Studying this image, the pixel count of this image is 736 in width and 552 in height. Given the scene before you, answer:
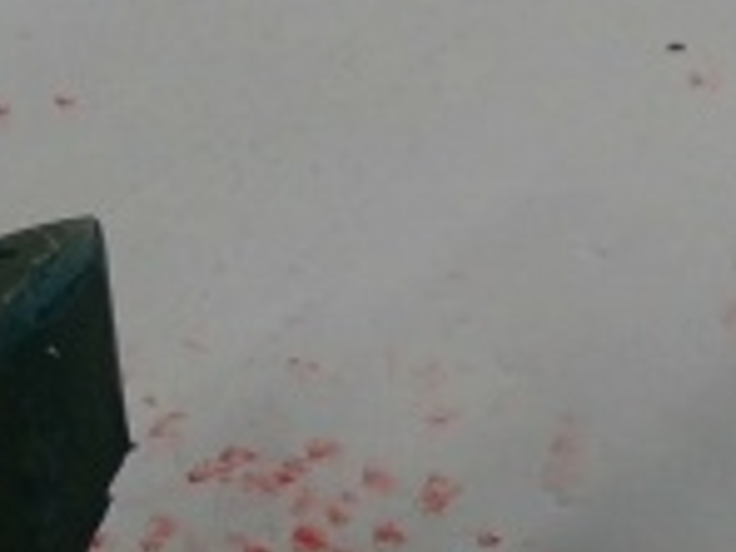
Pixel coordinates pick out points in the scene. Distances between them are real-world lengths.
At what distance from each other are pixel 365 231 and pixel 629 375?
1.86 inches

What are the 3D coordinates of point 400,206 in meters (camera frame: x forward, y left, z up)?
(0.171, -0.005, 0.011)

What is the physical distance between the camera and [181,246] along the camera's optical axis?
173 millimetres

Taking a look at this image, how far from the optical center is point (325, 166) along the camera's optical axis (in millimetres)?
178

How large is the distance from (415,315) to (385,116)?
1.59 inches

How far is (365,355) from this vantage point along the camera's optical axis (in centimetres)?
15.6

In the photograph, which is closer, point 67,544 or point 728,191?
point 67,544

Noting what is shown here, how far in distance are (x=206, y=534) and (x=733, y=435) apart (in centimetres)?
7.1

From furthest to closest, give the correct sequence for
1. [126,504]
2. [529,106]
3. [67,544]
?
[529,106]
[126,504]
[67,544]

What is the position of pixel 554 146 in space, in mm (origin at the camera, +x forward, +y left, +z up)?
(173, -30, 20)

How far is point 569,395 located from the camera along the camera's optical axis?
0.481 ft

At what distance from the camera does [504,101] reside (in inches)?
7.10

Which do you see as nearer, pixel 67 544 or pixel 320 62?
pixel 67 544

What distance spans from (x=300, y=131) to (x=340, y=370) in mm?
48

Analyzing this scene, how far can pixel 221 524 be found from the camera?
0.14m

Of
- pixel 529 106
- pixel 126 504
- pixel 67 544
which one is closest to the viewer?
pixel 67 544

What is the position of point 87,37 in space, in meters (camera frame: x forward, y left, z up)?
(0.207, 0.052, 0.044)

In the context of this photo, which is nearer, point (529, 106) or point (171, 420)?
point (171, 420)

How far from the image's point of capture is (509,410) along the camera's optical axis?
0.15m

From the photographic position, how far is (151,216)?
0.585ft

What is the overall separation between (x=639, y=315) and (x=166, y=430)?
0.227 feet

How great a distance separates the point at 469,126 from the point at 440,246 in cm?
2.5

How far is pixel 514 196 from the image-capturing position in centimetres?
16.8
